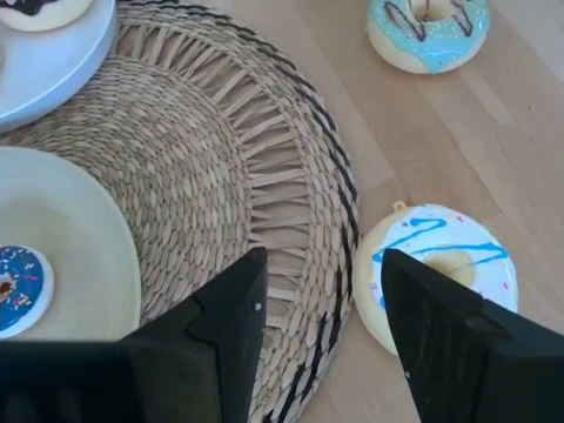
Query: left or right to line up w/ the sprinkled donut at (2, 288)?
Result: I'm going with left.
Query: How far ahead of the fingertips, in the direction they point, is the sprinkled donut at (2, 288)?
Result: Something like 7 centimetres.
